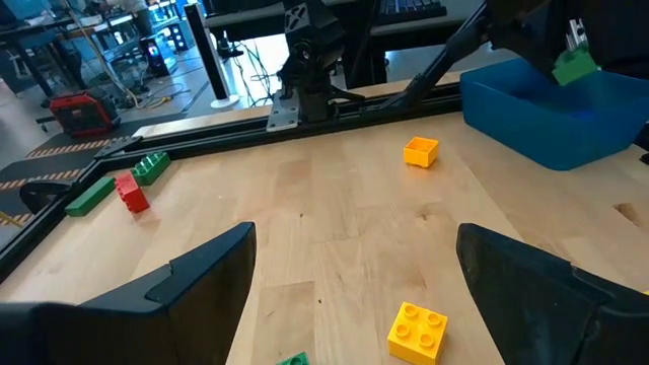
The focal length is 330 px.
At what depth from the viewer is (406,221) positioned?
1.081 feet

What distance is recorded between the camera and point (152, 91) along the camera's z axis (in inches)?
160.29

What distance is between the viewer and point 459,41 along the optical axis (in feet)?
1.32

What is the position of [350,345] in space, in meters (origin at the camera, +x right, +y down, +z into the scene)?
(0.017, 0.115, 0.236)

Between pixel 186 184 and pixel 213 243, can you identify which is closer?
pixel 213 243

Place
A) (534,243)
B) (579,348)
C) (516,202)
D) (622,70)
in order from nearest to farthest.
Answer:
(579,348)
(534,243)
(516,202)
(622,70)

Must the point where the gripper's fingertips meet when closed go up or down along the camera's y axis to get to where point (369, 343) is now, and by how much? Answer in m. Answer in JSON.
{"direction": "down", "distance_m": 0.094}

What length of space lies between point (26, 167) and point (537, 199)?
12.512 ft

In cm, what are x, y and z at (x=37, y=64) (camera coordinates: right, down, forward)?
(-304.9, -127.5, 341.7)

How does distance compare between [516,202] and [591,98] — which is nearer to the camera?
[516,202]

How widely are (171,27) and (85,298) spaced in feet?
17.96

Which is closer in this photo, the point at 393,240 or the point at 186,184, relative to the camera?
the point at 393,240

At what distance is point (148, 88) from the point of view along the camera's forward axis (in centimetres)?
418.1

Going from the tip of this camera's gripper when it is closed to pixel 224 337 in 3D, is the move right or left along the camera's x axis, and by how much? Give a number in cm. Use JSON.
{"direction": "left", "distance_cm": 3.6}

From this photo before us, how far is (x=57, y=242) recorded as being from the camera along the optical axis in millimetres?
398

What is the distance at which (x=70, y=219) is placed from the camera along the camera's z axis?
1.435ft

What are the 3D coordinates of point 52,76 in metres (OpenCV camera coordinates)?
(-2.984, -1.185, 3.526)

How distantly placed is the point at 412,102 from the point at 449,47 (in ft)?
0.33

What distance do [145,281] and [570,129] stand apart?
14.96 inches

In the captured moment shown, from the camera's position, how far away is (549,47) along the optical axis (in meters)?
0.46

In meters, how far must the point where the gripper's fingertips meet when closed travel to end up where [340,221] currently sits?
0.24

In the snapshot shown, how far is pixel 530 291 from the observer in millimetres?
73

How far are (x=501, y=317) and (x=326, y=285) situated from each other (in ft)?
0.69

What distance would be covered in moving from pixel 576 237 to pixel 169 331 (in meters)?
0.33

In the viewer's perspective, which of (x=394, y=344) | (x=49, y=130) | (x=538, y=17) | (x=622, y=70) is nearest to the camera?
(x=394, y=344)

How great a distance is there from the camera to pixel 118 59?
3.83 metres

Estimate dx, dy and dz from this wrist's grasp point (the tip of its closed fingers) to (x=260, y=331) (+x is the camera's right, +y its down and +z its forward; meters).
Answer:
(-0.063, 0.095, 0.148)
